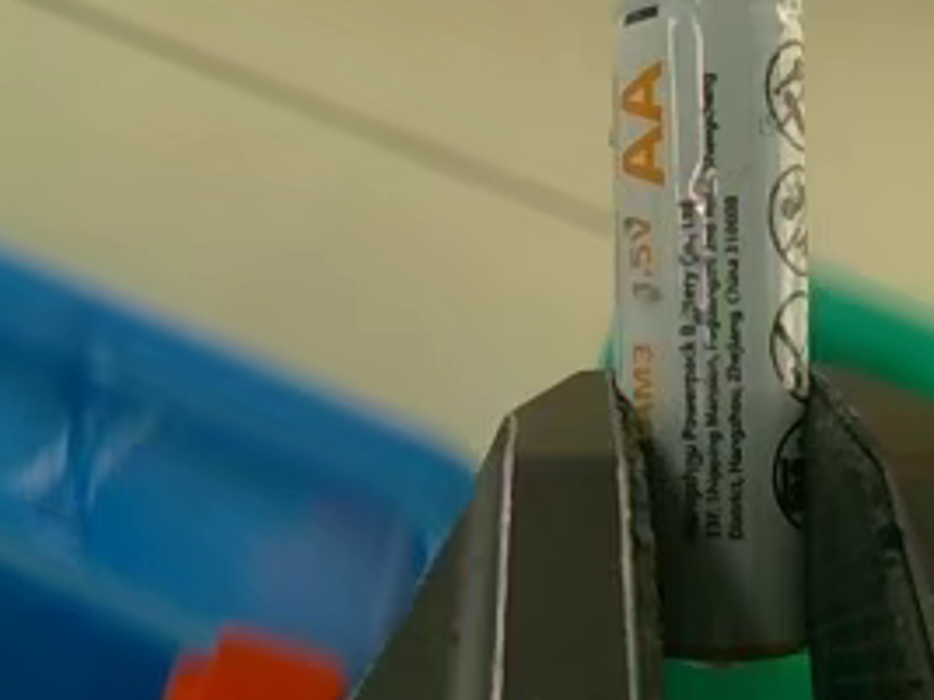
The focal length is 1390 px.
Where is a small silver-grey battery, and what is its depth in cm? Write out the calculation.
Location: (711, 313)
Endpoints: (617, 311), (806, 311)
Span in pixels = 806 − 617 = 189 px
Physical span ≈ 1.3 cm
Depth = focal length × physical span ÷ span in pixels = 1390 × 1.3 ÷ 189 = 9.6 cm
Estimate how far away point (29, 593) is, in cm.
19.5
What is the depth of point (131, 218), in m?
0.244
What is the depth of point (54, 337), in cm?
20.9
